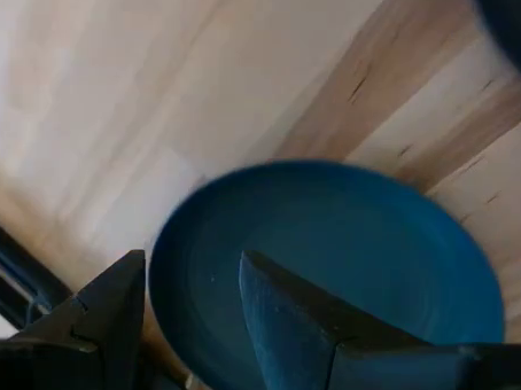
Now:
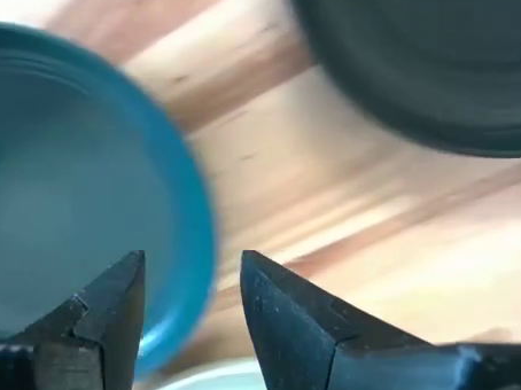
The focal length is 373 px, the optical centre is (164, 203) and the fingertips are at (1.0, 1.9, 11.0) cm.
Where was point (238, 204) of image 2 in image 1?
[498, 239]
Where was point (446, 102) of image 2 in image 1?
out of view
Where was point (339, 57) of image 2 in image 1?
out of view
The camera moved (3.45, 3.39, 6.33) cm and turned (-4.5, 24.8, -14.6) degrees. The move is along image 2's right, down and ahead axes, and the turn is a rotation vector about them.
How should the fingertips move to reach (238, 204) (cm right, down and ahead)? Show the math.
Same point in image 1: (498, 239)
Lens distortion: small
With the camera's turn undone = (498, 239) rotated by (4.5, -24.8, 14.6) degrees = (267, 252)
Disparity in y = 252 - 204 = 48 px
Pixels from centre = 252 - 203 = 49 px
Depth = (focal length * move down - pixels from centre * move ahead) / disparity = (373 * 3.39 - 49 * 6.33) / 48 = (1264.47 - 310.17) / 48 = 954.3 / 48 = 19.9 cm
Right of the camera = (x - centre x) * depth / focal length = (238 - 164) * 19.9 / 373 = 3.9 cm
Down from the camera = (y - centre y) * depth / focal length = (204 - 203) * 19.9 / 373 = 0.1 cm
Offset = (right, down, depth) - fingertips = (3.9, 0.1, 19.9) - (1.0, 1.9, 11.0) = (2.9, -1.8, 8.9) cm
Between the fingers? no
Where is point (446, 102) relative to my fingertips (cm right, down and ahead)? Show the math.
Same point in image 1: out of view, so can't triangulate
Depth ≈ 15.1 cm
Right of the camera ≈ 11.6 cm
Down from the camera ≈ -4.1 cm
Offset = (right, down, depth) - fingertips = (11.6, -4.1, 15.1) - (1.0, 1.9, 11.0) = (10.6, -6.0, 4.1) cm
Between the fingers? no
